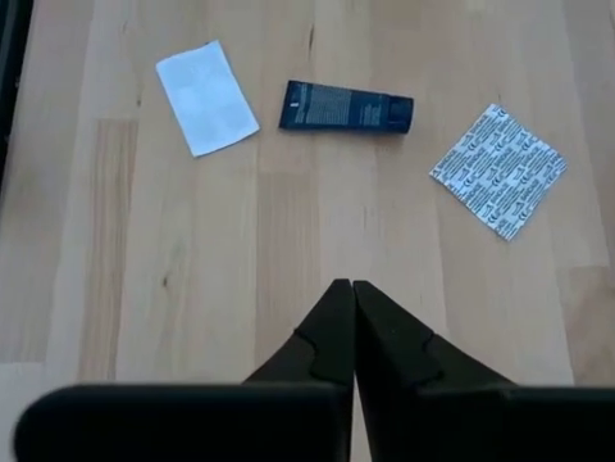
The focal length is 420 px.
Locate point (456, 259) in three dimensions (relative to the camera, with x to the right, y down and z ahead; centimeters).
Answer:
(11.5, 2.2, 31.8)

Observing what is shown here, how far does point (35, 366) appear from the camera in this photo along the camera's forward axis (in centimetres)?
28.1

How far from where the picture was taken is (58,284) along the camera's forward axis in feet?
0.968

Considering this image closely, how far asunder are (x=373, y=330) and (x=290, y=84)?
0.300 meters

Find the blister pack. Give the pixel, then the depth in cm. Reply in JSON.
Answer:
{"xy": [500, 153], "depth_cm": 34.2}

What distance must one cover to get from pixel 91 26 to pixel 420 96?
0.924 feet

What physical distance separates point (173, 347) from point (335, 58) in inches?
10.36

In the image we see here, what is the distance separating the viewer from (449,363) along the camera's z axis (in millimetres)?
64

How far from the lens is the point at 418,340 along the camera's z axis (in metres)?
0.071

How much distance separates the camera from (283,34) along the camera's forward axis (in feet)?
1.169

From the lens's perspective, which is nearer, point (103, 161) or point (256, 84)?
point (103, 161)

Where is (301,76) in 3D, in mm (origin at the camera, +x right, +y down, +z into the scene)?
(-5, -129, 347)

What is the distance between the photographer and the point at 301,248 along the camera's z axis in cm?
31.2

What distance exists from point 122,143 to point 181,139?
0.147ft

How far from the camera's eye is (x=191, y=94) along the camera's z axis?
1.102ft

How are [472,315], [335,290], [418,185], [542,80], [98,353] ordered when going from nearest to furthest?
[335,290], [98,353], [472,315], [418,185], [542,80]

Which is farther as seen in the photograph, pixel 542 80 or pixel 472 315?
pixel 542 80

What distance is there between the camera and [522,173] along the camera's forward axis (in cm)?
33.9
